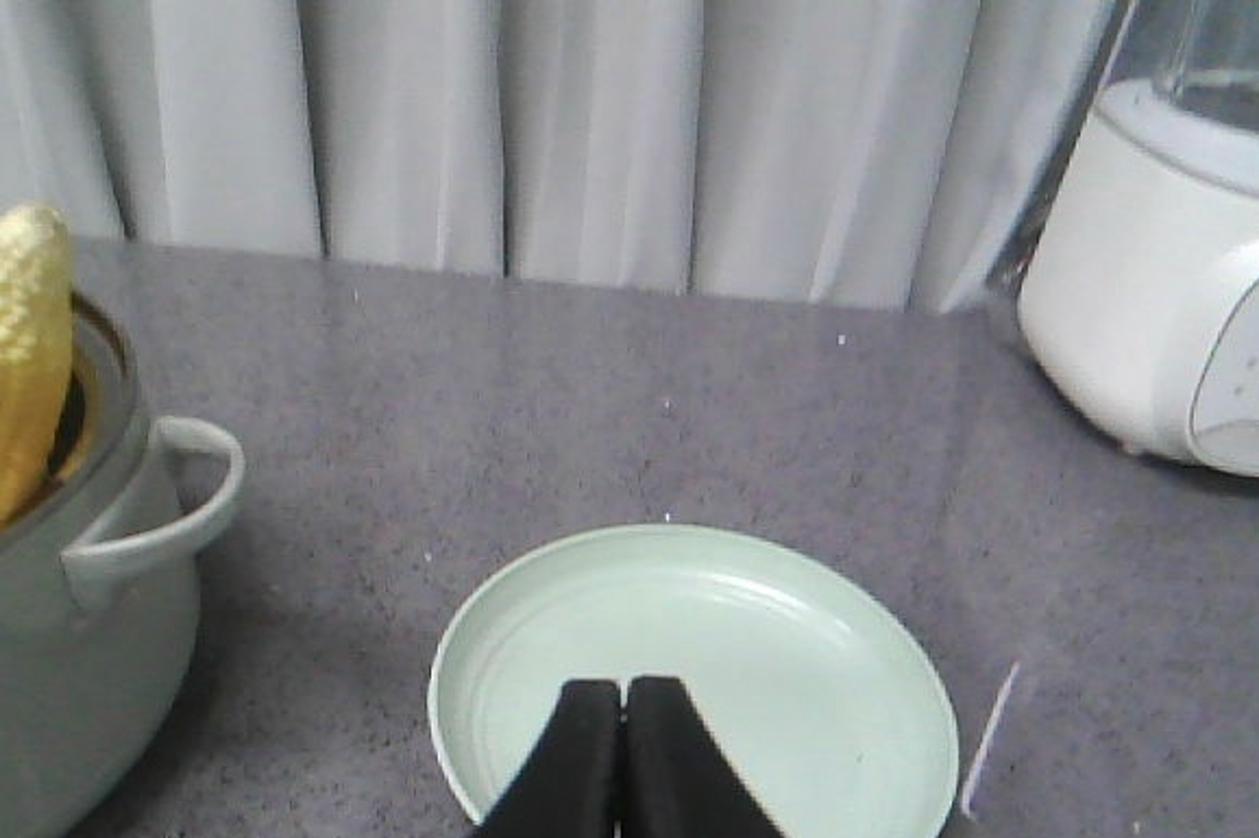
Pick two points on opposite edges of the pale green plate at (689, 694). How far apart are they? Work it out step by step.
Real size ≈ 20.1 cm
Edges: (441, 640), (958, 753)
Size in pixels = √((958 − 441)² + (753 − 640)²) = 529 px
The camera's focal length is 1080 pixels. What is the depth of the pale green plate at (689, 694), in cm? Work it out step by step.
Distance = focal length × real size / size in pixels = 1080 × 20.1 / 529 = 41.0 cm
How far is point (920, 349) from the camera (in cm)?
72.0
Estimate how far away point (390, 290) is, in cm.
72.7
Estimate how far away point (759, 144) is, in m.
0.717
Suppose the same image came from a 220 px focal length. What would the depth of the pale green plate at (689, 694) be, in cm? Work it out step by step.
Distance = focal length × real size / size in pixels = 220 × 20.1 / 529 = 8.4 cm
